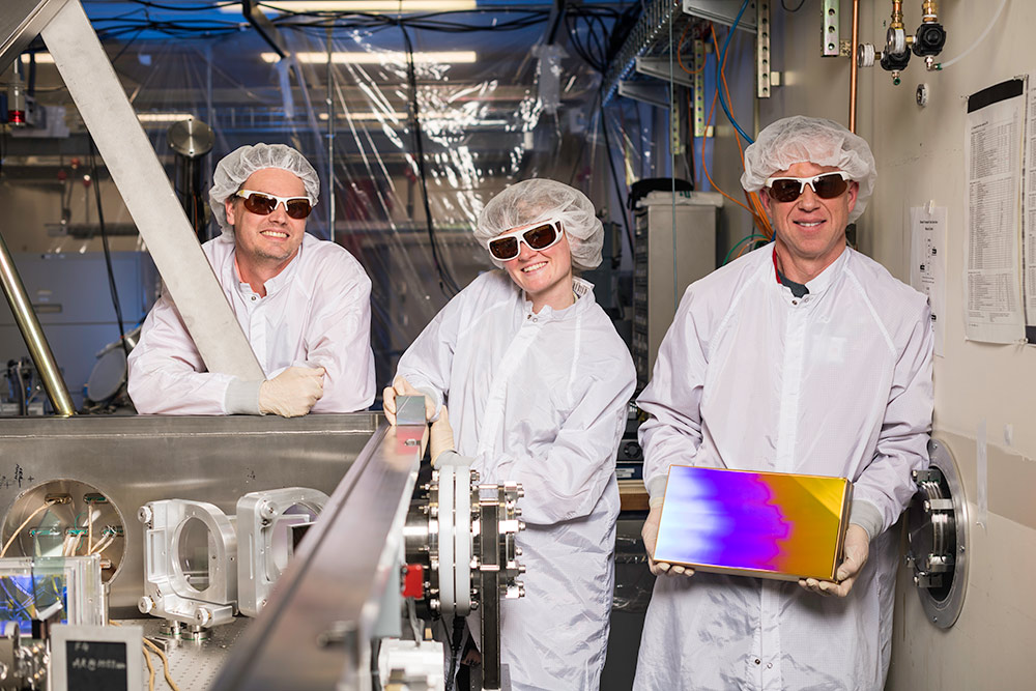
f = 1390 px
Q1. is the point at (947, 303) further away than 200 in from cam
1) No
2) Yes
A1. 1)

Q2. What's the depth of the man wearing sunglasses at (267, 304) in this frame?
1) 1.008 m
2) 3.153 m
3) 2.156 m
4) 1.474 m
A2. 2)

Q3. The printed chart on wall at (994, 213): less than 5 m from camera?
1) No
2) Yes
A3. 2)

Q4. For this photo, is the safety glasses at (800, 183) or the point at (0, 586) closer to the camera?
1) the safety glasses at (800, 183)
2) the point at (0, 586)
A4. 2)

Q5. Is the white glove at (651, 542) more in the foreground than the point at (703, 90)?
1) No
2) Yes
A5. 2)

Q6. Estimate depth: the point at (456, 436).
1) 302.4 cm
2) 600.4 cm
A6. 1)

